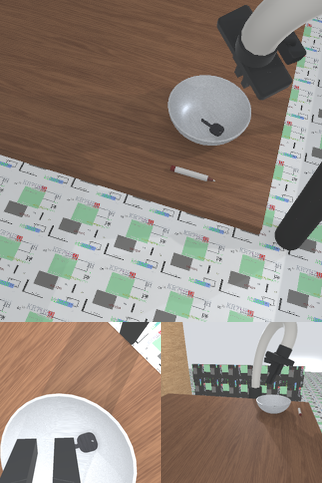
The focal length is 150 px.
i need the depth for the bowl @ x=72, y=423
a) 21.7 cm
b) 10.1 cm
Answer:
a
What's the z-distance of the key @ x=87, y=442 from the camera?
a) 21.1 cm
b) 42.4 cm
c) 10.5 cm
d) 85.0 cm
Answer:
a
I want to know how far the spot at pixel x=108, y=399 is from the key @ x=87, y=442.
a) 9.4 cm
b) 6.6 cm
Answer:
b
Estimate the camera's range to the spot at pixel x=14, y=399.
a) 23.2 cm
b) 43.8 cm
Answer:
a
Give the depth of the spot at pixel x=80, y=359 relative to the camera.
a) 5.2 cm
b) 42.2 cm
c) 10.4 cm
d) 21.0 cm
Answer:
d
